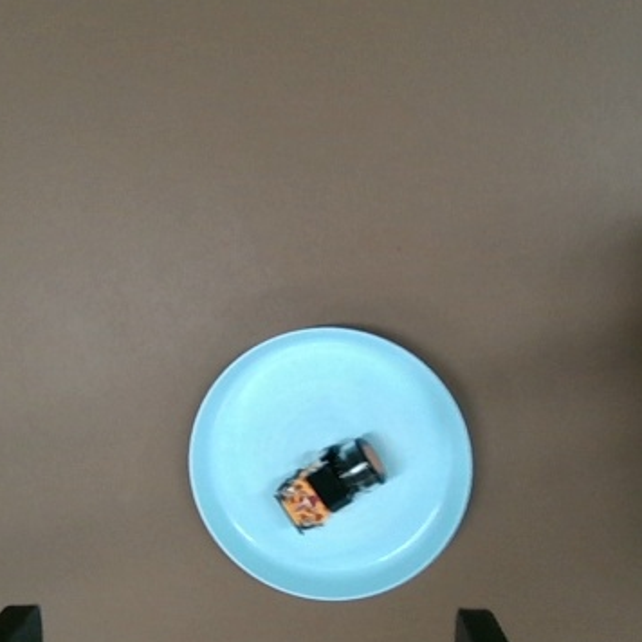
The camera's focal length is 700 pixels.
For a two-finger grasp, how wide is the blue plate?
18.6 cm.
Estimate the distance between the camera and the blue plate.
46.5 cm.
